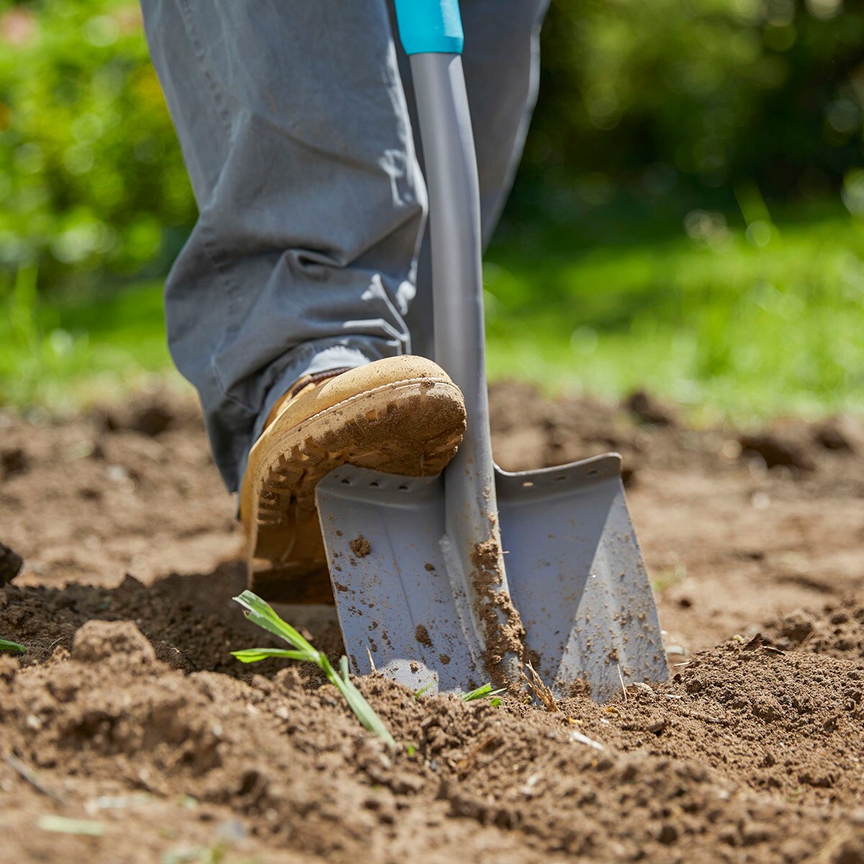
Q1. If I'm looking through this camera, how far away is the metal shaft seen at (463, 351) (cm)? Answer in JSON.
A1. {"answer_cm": 117.3}

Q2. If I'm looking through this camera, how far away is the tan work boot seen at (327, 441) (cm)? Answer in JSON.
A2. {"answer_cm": 110.1}

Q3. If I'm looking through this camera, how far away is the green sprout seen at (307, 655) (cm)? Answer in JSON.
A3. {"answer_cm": 100.6}

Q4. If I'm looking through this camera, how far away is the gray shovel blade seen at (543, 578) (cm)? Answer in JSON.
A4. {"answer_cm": 119.6}

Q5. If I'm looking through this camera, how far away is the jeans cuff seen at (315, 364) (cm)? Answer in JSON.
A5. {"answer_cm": 117.3}

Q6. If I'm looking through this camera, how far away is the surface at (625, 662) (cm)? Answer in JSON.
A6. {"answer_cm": 116.0}

